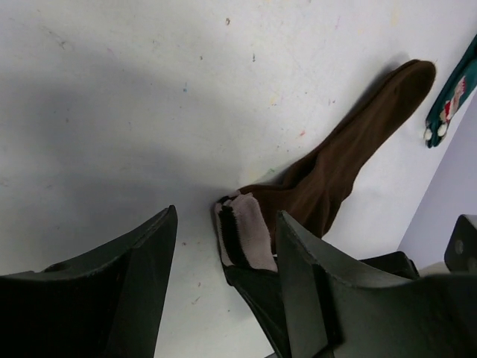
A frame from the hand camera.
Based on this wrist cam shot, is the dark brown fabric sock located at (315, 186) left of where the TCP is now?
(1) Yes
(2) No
2
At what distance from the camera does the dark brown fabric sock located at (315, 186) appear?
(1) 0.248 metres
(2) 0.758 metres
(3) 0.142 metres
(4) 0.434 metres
1
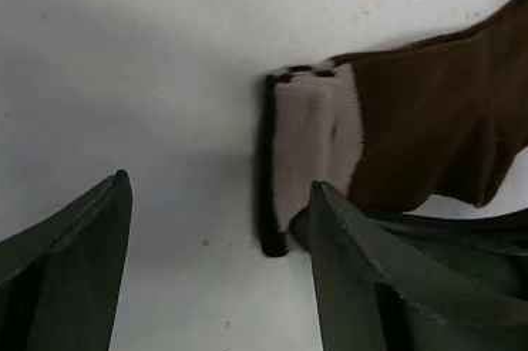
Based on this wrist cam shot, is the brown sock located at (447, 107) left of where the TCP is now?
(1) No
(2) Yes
1
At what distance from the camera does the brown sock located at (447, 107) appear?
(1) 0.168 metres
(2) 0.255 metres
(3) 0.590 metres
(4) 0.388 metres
2
